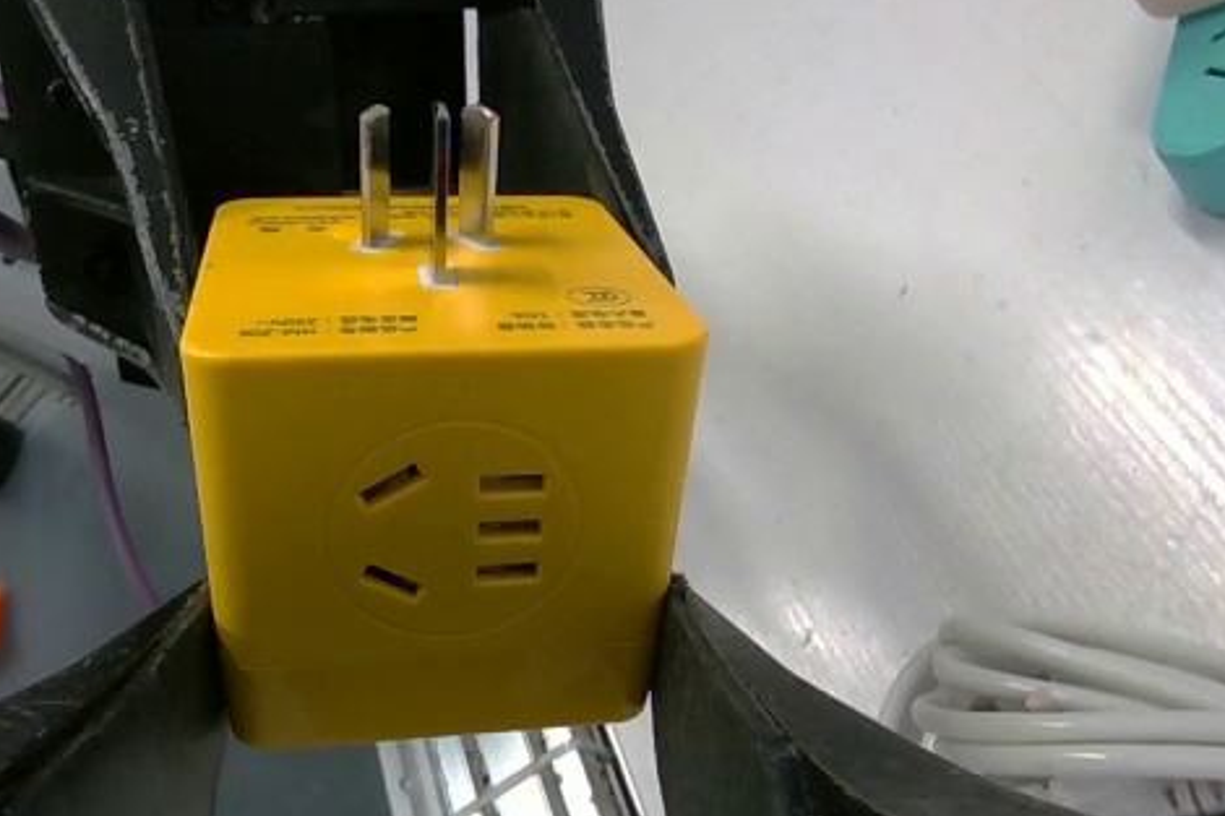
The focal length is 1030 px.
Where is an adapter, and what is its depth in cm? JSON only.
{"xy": [444, 428], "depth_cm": 11.6}
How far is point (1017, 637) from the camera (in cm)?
25.9
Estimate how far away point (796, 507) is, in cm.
35.0
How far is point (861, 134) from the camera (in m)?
0.39
